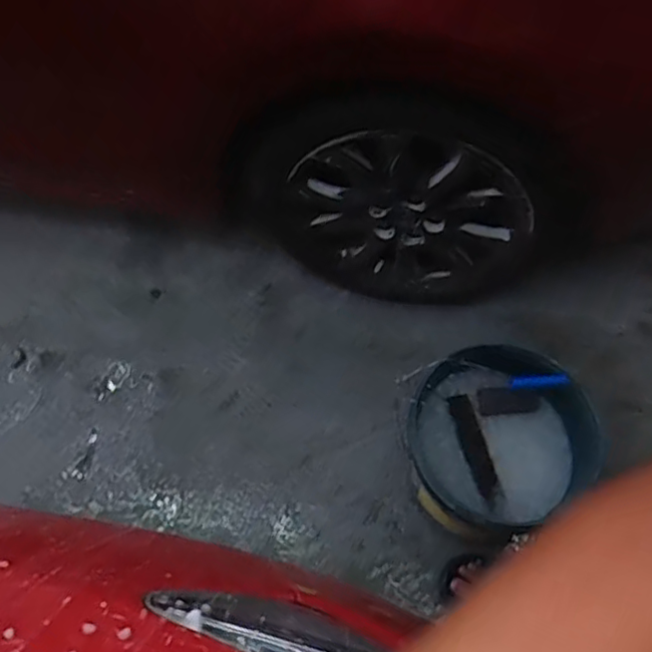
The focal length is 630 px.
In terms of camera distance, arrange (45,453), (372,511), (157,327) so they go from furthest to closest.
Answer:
(157,327), (45,453), (372,511)

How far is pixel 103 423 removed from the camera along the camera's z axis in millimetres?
1456

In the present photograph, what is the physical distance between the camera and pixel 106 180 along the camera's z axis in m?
1.65

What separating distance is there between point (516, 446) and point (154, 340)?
89.5 centimetres

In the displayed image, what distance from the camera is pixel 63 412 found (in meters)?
1.47

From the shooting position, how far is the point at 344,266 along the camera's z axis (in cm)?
155.8

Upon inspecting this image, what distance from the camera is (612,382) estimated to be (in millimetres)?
1402

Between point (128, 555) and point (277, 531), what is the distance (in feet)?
2.47

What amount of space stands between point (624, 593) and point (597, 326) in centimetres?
120.9

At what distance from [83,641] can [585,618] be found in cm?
32.3

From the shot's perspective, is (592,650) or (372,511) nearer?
(592,650)

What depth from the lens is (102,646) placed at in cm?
43.2

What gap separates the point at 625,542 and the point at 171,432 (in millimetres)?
1231

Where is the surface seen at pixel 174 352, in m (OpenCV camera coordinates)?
(-0.368, 0.064, 1.543)

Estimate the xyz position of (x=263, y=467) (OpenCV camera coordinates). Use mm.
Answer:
(-141, 319, 1431)

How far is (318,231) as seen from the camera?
1472mm

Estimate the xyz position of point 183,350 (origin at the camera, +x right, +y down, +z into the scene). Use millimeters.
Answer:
(-348, 60, 1549)

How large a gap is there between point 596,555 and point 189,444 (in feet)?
3.91

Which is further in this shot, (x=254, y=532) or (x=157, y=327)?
(x=157, y=327)

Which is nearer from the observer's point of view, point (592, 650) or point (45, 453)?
point (592, 650)

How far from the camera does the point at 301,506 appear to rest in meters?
1.28

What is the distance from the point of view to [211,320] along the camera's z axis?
159.5 centimetres

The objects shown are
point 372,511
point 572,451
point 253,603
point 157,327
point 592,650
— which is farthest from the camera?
point 157,327
